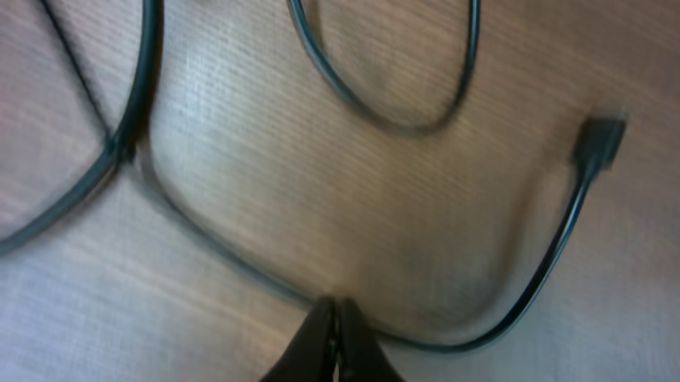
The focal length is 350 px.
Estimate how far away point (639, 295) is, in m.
0.12
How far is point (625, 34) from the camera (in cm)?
11.4
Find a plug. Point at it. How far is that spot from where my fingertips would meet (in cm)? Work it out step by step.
Where the fingertips would meet: pixel (337, 313), depth ≈ 9.5 cm
Plug: pixel (602, 128), depth ≈ 11.2 cm
Forward = object depth − fingertip depth = 11.2 − 9.5 = 1.7 cm
Right of the fingertips ≈ 8.7 cm
Down from the fingertips ≈ -5.4 cm
Total distance = √(forward² + right² + down²) = √(1.7² + 8.7² + (-5.4)²) = 10.4 cm
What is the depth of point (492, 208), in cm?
11.3
